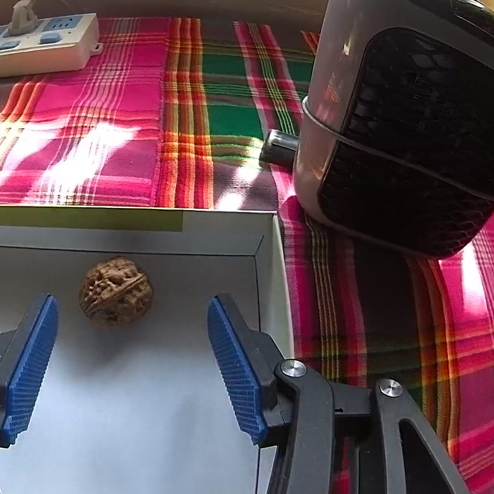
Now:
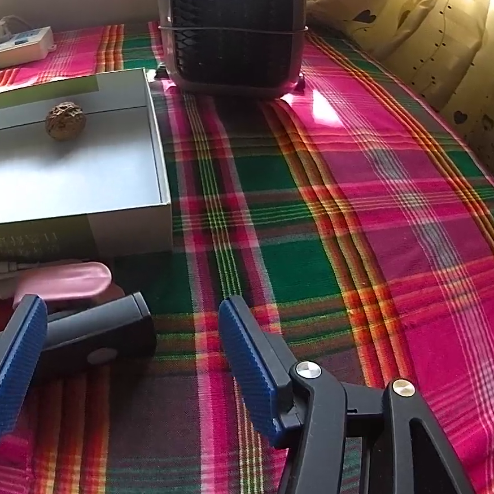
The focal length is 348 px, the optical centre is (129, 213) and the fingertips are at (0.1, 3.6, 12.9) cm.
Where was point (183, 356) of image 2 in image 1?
out of view
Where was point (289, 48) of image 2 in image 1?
[486, 215]
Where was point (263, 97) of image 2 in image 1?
[417, 256]
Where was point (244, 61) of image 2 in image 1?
[419, 215]
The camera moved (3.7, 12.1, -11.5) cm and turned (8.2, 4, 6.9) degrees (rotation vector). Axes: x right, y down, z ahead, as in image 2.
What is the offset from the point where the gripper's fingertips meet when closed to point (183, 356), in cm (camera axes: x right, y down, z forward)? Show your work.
In image 1: out of view, so can't triangulate
Depth ~ 13.7 cm
Right of the camera ~ 2.3 cm
Down from the camera ~ 6.0 cm
From the fingertips = (right, down, depth) - fingertips = (2.3, 6.0, 13.7) - (0.1, 3.6, 12.9) = (2.2, 2.4, 0.8) cm
Would closing now pinch that exact spot? no
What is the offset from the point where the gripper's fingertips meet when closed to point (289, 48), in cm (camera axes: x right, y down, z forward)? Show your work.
In image 1: (486, 215)
Lens distortion: too large to triangulate
Depth ~ 22.2 cm
Right of the camera ~ 12.2 cm
Down from the camera ~ -12.5 cm
From the fingertips = (right, down, depth) - fingertips = (12.2, -12.5, 22.2) - (0.1, 3.6, 12.9) = (12.1, -16.1, 9.3) cm
Would closing now pinch that exact spot? no
